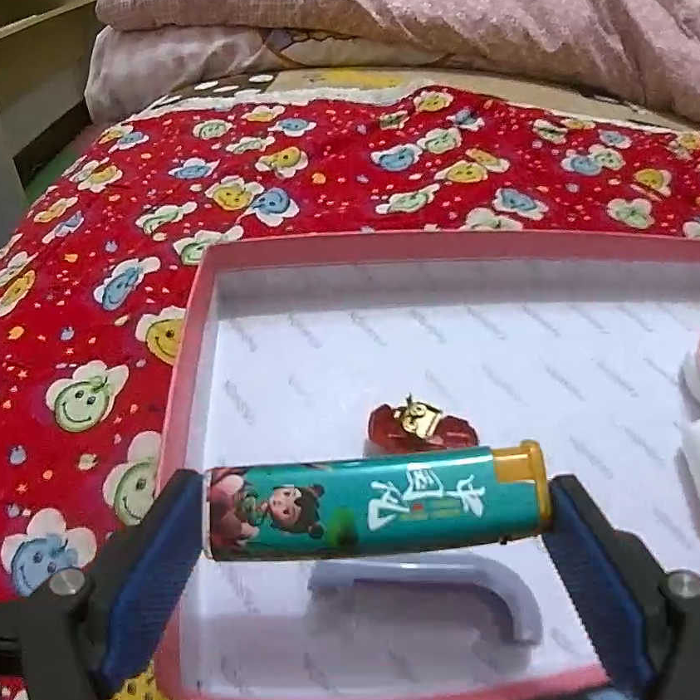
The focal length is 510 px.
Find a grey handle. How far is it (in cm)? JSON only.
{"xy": [466, 569], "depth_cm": 14.0}
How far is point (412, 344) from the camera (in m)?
0.21
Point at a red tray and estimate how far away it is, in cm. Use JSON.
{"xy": [195, 408], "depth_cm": 17.6}
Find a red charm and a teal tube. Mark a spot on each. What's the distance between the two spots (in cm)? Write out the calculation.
Red charm: at (421, 428), depth ≈ 17.3 cm
Teal tube: at (374, 511), depth ≈ 10.7 cm
Gap across the image ≈ 1.8 cm
Depth gap = 17.3 − 10.7 = 6.6 cm
Total distance = √(gap across the image² + depth gap²) = √(1.8² + 6.6²) = 6.8 cm
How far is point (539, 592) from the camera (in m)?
0.15
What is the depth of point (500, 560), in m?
0.16
